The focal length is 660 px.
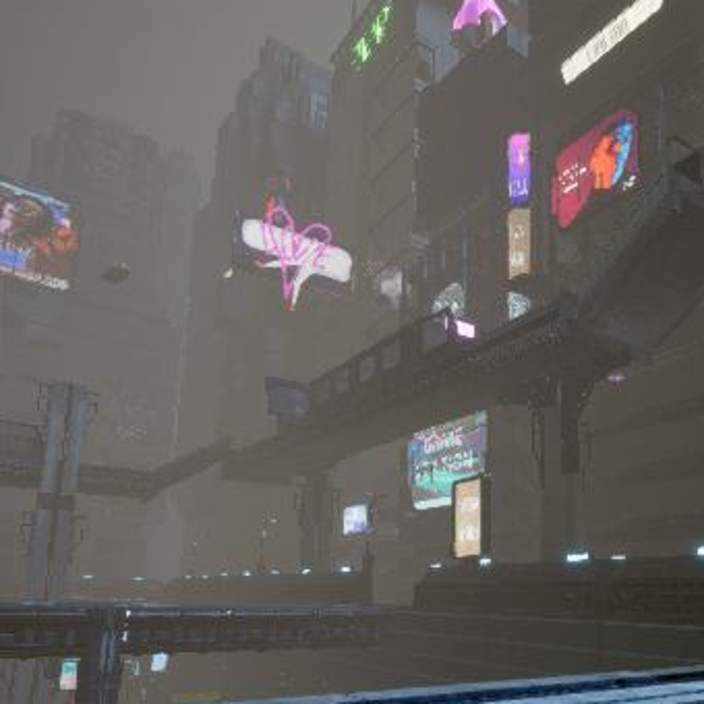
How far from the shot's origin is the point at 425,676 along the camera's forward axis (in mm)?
27786

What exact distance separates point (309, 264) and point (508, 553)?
4512 centimetres

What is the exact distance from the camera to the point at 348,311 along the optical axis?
79.8m

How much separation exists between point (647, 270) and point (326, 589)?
85.3 ft

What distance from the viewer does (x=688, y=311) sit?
27.1 m

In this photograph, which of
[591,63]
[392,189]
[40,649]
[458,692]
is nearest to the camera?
[458,692]

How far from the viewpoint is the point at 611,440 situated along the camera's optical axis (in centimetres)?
3476

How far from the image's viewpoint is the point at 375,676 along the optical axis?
31.2m

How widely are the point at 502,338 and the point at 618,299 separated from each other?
216 inches

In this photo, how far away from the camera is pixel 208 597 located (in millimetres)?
58646

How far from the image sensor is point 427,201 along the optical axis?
194 ft

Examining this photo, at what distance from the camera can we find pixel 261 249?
75.7 meters

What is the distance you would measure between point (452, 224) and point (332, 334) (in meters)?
28.7

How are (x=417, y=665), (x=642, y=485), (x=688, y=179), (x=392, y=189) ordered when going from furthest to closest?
(x=392, y=189) → (x=642, y=485) → (x=417, y=665) → (x=688, y=179)

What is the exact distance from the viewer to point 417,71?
78.0 meters

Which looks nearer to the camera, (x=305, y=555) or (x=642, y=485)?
(x=642, y=485)

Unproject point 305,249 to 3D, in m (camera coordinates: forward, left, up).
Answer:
(78.16, 4.60, 10.66)

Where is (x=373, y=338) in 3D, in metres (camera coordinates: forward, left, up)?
(73.89, -2.70, 1.06)

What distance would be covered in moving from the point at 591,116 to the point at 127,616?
38.0 m

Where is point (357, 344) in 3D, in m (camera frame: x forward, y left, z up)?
(76.01, -0.94, 0.39)

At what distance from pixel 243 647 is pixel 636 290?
878 inches

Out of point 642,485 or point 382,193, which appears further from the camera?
point 382,193
